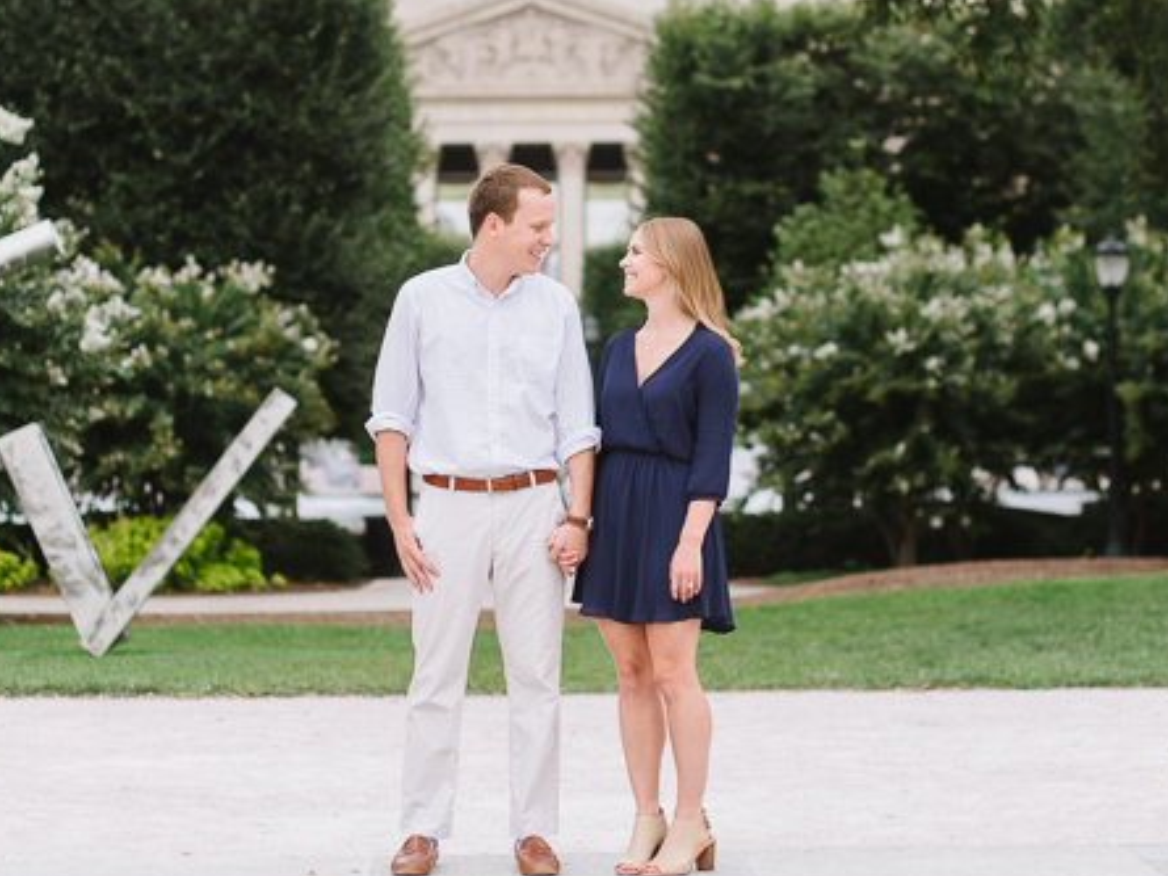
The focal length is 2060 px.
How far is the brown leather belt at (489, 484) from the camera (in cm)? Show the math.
Opposite edges: (425, 483), (556, 478)
True span ≈ 36.1 cm
Span in pixels = √((556 − 425)² + (483 − 478)²) = 131 px
Depth = focal length × true span ÷ span in pixels = 2060 × 36.1 ÷ 131 = 567.7 cm
